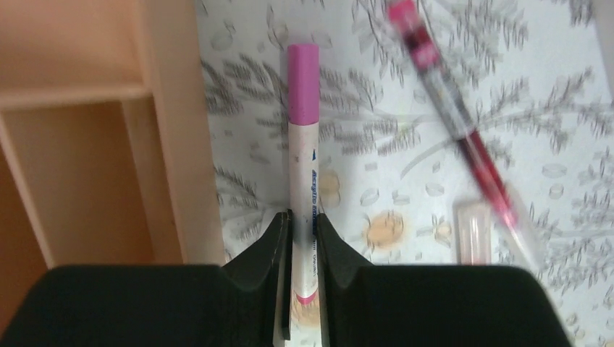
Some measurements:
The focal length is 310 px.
Ignore everything else; how wide is the marker seen at x=303, y=53? Use mm. Answer in a sentence. Answer: The breadth of the marker seen at x=303, y=53 is about 11 mm.
If I drew a straight line from the marker seen at x=303, y=53 to the red pen seen at x=440, y=86, how long would it be? Use mm. Answer in a sentence. Answer: Measured in 3D, the distance from the marker seen at x=303, y=53 to the red pen seen at x=440, y=86 is 56 mm.
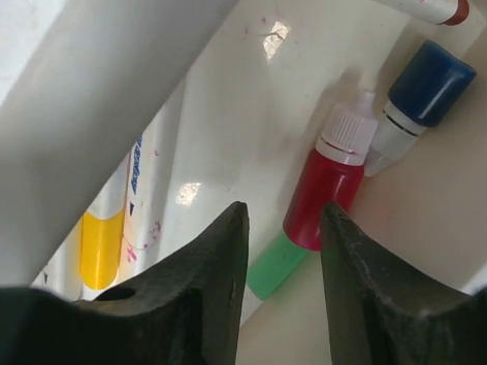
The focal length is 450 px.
Ignore everything else; how wide is the white cap seen at x=350, y=128? Use mm. Answer in a sentence. Answer: The breadth of the white cap seen at x=350, y=128 is about 18 mm.
If I drew a straight line from the blue-capped bottle seen at x=434, y=79 to the red cap seen at x=462, y=4, how long would it be? Use mm. Answer in a sentence. Answer: Measured in 3D, the distance from the blue-capped bottle seen at x=434, y=79 to the red cap seen at x=462, y=4 is 28 mm.
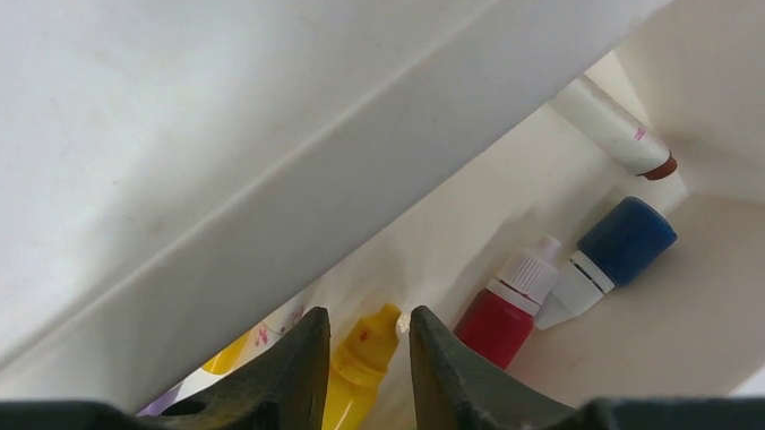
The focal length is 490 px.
Ignore everything else; how wide is the blue-capped bottle? Use mm. Answer in a sentence. Answer: The breadth of the blue-capped bottle is about 17 mm.
If I drew a straight line from the blue-capped bottle seen at x=625, y=242 to the yellow marker seen at x=361, y=357, how long would it be? Use mm. Answer in a sentence. Answer: Measured in 3D, the distance from the blue-capped bottle seen at x=625, y=242 to the yellow marker seen at x=361, y=357 is 89 mm.
